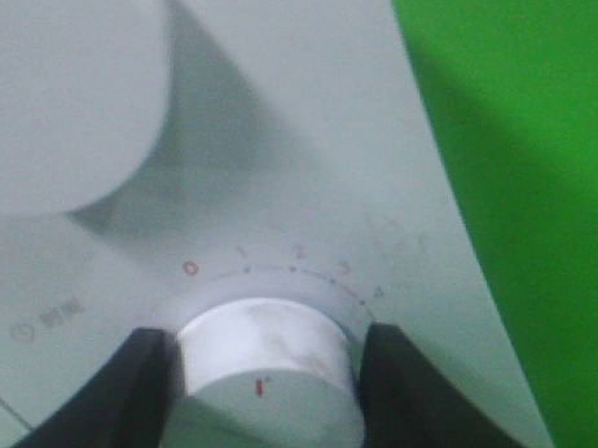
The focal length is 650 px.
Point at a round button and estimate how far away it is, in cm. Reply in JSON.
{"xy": [265, 420], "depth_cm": 11.0}
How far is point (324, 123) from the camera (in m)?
0.104
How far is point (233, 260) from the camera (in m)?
0.116
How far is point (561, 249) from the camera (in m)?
0.264
